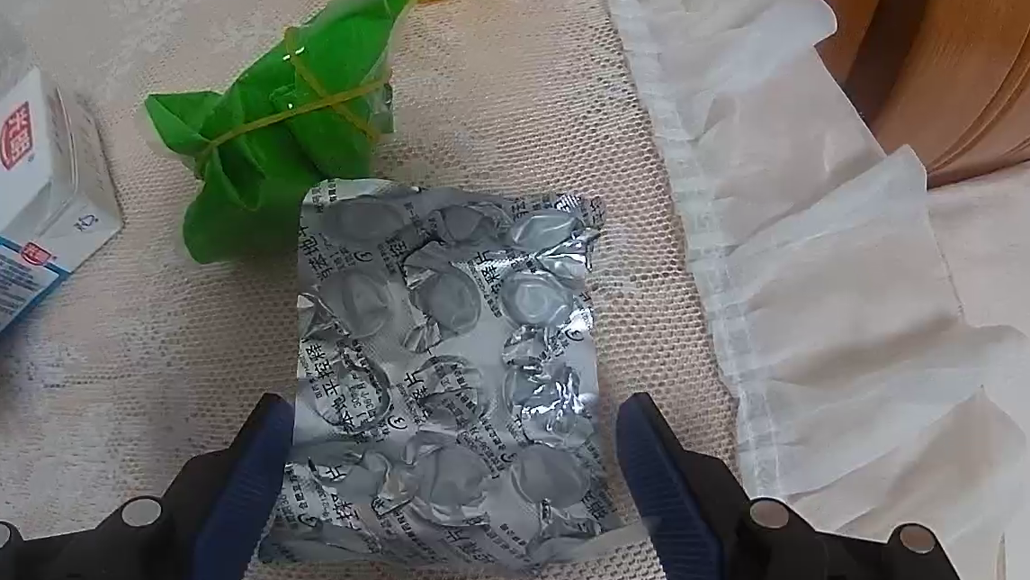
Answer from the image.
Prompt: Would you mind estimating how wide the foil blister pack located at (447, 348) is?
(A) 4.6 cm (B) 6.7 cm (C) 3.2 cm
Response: B

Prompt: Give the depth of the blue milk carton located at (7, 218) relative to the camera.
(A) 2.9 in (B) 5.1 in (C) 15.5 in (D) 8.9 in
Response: B

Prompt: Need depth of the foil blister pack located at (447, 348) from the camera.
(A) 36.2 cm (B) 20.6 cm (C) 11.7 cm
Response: C

